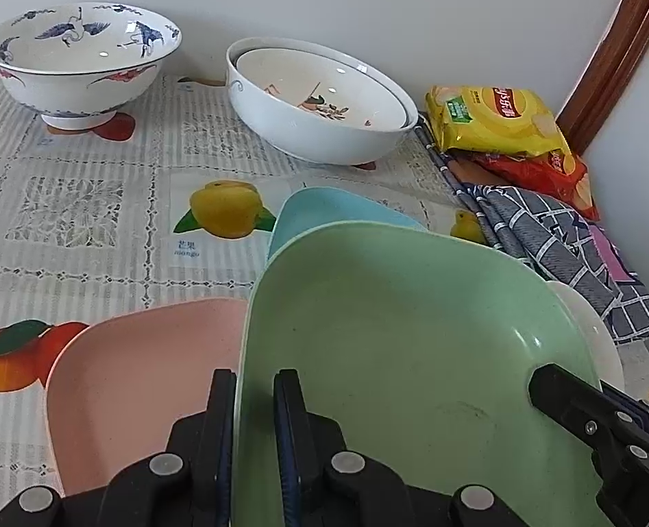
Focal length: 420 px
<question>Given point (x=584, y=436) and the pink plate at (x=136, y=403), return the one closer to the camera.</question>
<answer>point (x=584, y=436)</answer>
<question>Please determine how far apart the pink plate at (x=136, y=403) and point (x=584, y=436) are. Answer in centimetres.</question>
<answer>20</answer>
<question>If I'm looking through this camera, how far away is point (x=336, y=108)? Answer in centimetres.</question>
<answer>46</answer>
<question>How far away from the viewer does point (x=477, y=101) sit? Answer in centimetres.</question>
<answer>49</answer>
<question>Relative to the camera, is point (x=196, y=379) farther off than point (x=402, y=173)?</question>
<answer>No.</answer>
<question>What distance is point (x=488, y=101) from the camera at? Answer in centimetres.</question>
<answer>48</answer>
